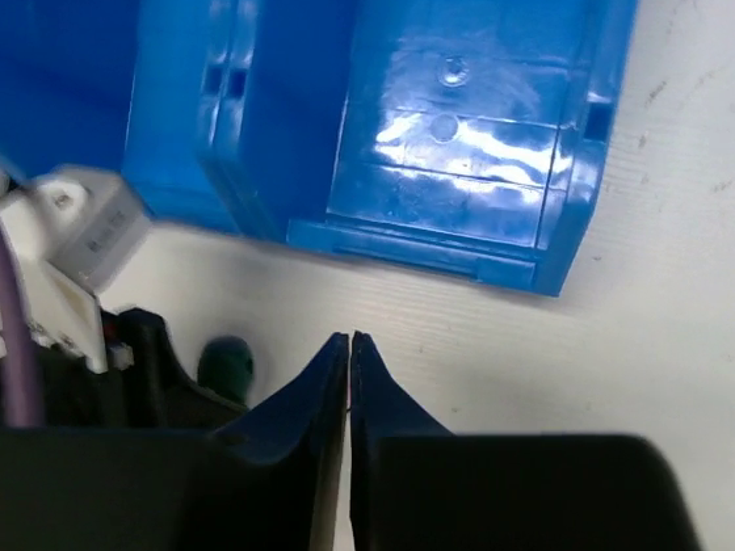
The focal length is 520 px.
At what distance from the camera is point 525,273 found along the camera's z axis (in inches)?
9.40

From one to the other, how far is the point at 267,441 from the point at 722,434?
0.289 meters

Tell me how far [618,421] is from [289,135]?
234 mm

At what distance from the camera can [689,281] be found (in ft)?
0.882

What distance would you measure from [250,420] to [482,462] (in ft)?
0.198

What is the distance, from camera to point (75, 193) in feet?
0.607

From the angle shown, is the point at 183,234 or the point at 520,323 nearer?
the point at 520,323

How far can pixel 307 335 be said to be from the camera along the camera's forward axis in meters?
0.327

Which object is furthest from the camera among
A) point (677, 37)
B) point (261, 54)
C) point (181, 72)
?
point (181, 72)

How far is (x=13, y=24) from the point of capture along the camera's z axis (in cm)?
27.1

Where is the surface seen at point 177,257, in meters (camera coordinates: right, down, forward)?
(-0.128, -0.012, 0.349)

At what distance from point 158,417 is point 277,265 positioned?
0.434ft

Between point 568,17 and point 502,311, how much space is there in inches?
6.42

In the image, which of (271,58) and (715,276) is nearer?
(271,58)

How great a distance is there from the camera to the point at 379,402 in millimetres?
92

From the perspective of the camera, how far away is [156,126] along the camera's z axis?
1.133 feet

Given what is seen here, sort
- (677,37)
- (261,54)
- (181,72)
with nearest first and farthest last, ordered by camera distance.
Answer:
1. (261,54)
2. (677,37)
3. (181,72)

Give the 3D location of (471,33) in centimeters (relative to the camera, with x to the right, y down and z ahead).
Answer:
(5.9, -13.6, 28.9)

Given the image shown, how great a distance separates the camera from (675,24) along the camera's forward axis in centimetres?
26.5

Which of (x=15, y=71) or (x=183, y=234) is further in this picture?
(x=183, y=234)

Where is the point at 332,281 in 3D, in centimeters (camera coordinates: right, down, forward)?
(-2.2, 0.4, 32.1)

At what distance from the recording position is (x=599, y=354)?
282mm

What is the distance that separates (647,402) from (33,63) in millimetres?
387
